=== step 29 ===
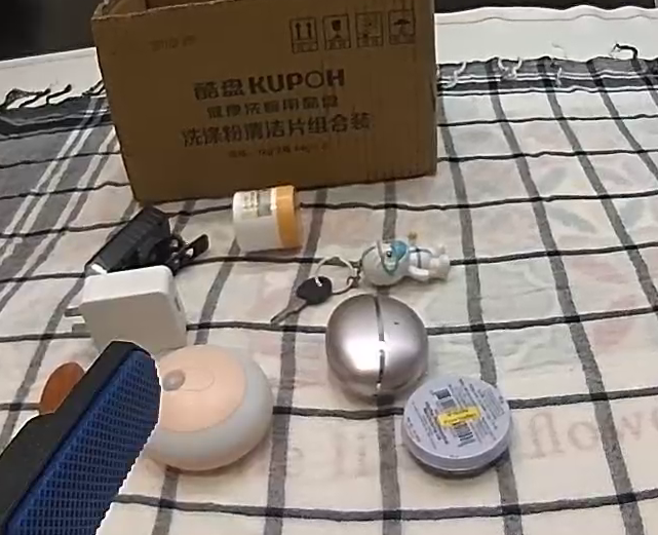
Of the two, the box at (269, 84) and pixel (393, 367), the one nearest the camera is pixel (393, 367).
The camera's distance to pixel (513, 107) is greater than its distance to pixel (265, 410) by 24.3 cm.
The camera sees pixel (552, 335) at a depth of 33.0 cm.
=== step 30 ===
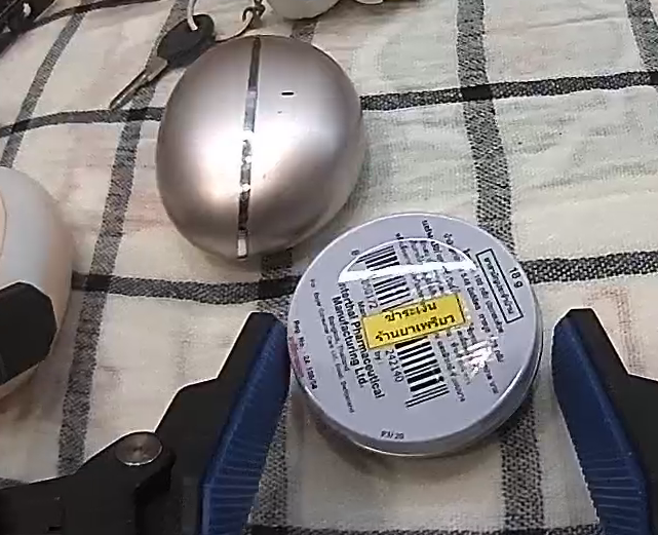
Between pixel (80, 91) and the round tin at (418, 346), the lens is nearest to the round tin at (418, 346).
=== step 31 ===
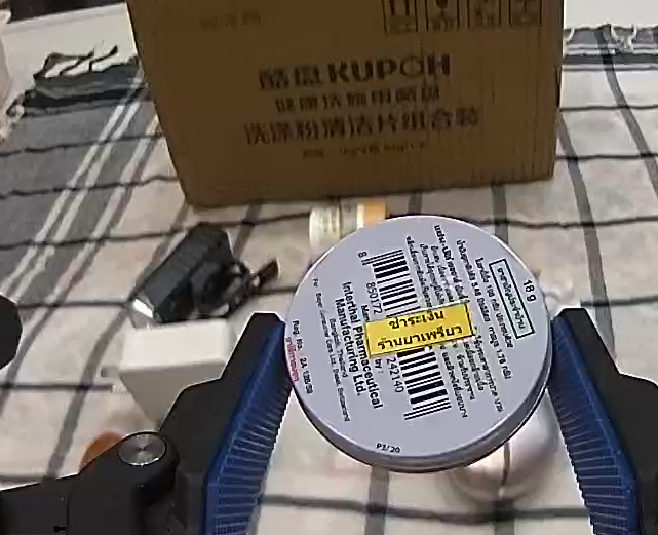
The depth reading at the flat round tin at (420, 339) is 11.2 cm.
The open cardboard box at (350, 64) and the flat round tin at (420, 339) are 23.4 cm apart.
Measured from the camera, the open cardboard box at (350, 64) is 31.4 cm away.
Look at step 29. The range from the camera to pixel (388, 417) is 30.6 cm.
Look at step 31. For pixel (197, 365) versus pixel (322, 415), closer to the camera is pixel (322, 415).
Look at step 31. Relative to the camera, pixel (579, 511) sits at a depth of 23.0 cm.
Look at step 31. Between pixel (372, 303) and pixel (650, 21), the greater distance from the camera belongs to pixel (650, 21).
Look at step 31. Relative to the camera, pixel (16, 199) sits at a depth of 45.0 cm.
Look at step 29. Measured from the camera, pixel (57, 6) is 80.5 cm away.
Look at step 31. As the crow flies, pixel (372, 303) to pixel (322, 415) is 2.3 cm.
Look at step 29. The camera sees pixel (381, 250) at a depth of 36.7 cm.
